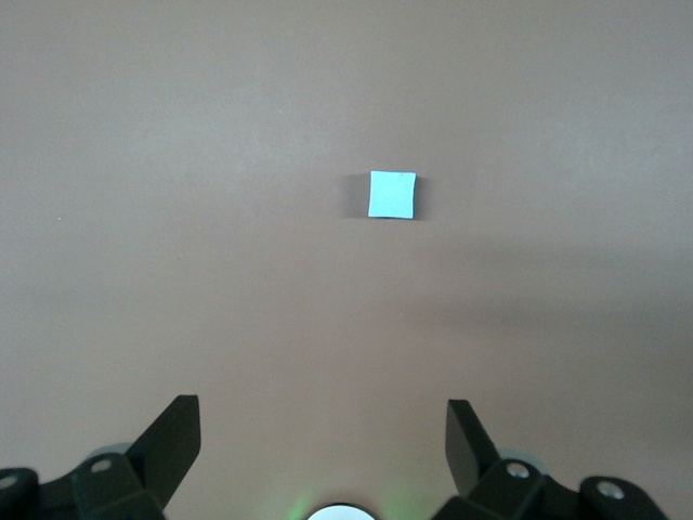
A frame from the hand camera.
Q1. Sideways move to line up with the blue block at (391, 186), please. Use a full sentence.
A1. The left/right gap between the gripper fingers and the blue block at (391, 186) measures 0.063 metres right.

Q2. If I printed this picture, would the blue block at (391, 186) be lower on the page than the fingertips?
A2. No.

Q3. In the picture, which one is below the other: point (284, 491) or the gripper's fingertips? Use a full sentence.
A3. In the picture, point (284, 491) is below the gripper's fingertips.

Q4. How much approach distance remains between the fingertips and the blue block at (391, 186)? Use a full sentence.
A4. Counting only the direction the gripper points, the blue block at (391, 186) is ahead of the jaw tips by 0.391 metres.

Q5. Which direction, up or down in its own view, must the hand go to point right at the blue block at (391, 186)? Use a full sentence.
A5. In the gripper's camera frame, the direction toward the blue block at (391, 186) is up.

